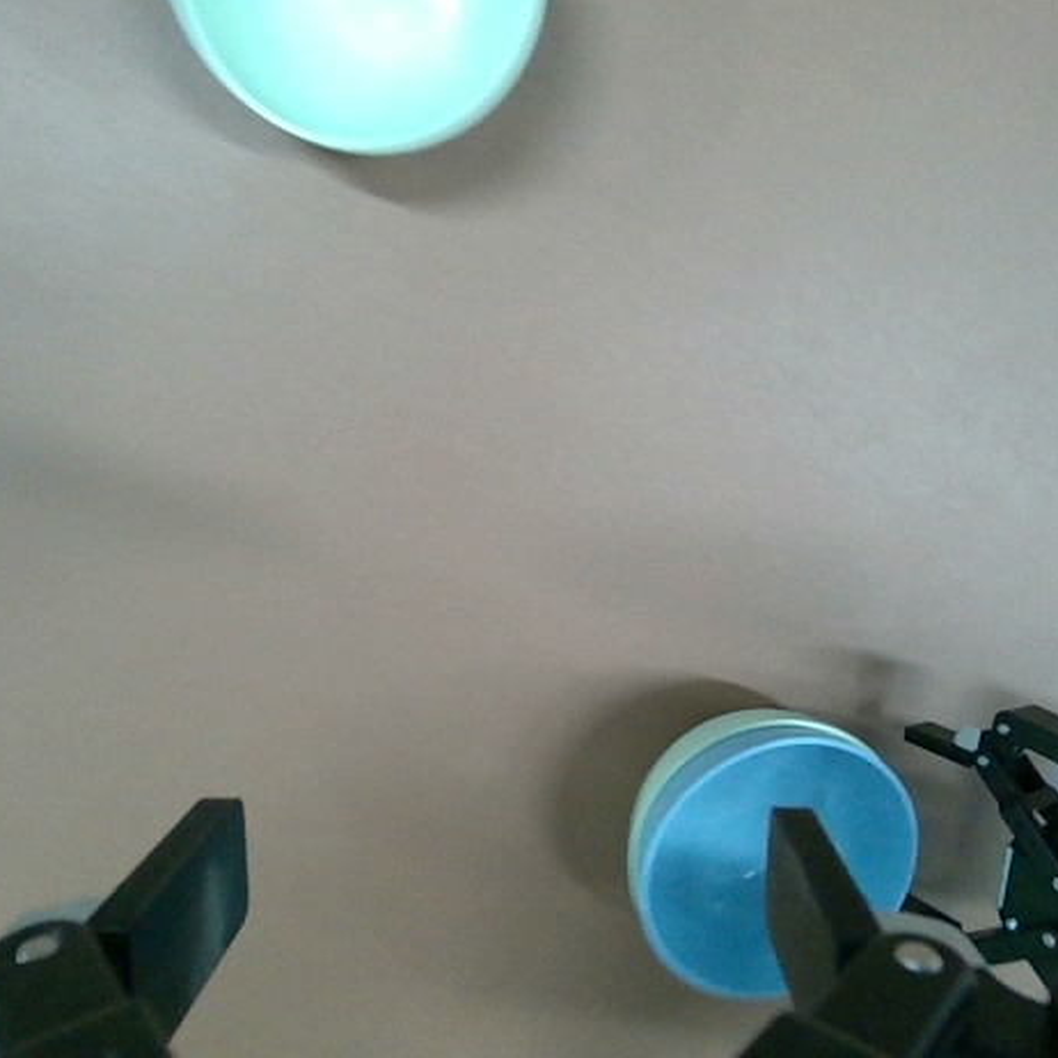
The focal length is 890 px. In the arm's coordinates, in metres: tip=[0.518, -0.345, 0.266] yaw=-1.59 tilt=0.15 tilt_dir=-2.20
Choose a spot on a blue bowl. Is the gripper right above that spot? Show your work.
Blue bowl: pixel (715, 875)
Spot straight below the gripper: (472, 553)
Gap right in the image ≈ 0.113 m
Gap up in the image ≈ -0.163 m
Image right, in the arm's axes = (cos(yaw), sin(yaw)) = (cos(-1.59), sin(-1.59)) = (-0.019, -1.000)
Image up, in the arm's axes = (-sin(yaw), cos(yaw)) = (1.000, -0.019)
Move = gap right × image right + gap up × image up = 0.113 × (-0.019, -1.000) + (-0.163) × (1.000, -0.019) = (-0.165, -0.110) m
Goal = tip + move = (0.518, -0.345) + (-0.165, -0.110) = (0.353, -0.455) m
Distance to move = √((-0.165)² + (-0.110)²) = 0.198 m
Lined up (within 0.02 m)? 0.198 ≥ 0.02, so no
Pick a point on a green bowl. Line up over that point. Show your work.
Green bowl: pixel (651, 795)
Spot straight below the gripper: (472, 553)
Gap right in the image ≈ 0.076 m
Gap up in the image ≈ -0.107 m
Image right, in the arm's axes = (cos(yaw), sin(yaw)) = (cos(-1.59), sin(-1.59)) = (-0.019, -1.000)
Image up, in the arm's axes = (-sin(yaw), cos(yaw)) = (1.000, -0.019)
Move = gap right × image right + gap up × image up = 0.076 × (-0.019, -1.000) + (-0.107) × (1.000, -0.019) = (-0.108, -0.074) m
Goal = tip + move = (0.518, -0.345) + (-0.108, -0.074) = (0.410, -0.419) m
Distance to move = √((-0.108)² + (-0.074)²) = 0.131 m
Lined up to begin with (within 0.02 m)? 0.131 ≥ 0.02, so no
